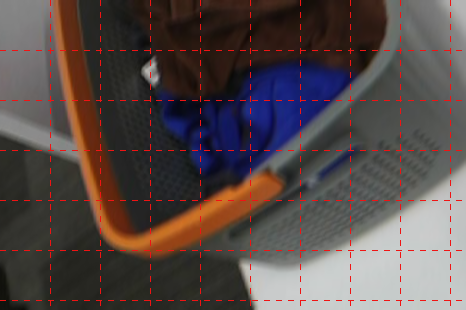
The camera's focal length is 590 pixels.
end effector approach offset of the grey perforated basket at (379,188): 29.8 centimeters
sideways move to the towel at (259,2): 1.7 centimeters to the right
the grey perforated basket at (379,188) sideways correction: 10.4 centimeters to the right
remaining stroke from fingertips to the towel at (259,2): 40.4 centimeters
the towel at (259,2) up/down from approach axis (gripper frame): 1.2 centimeters up
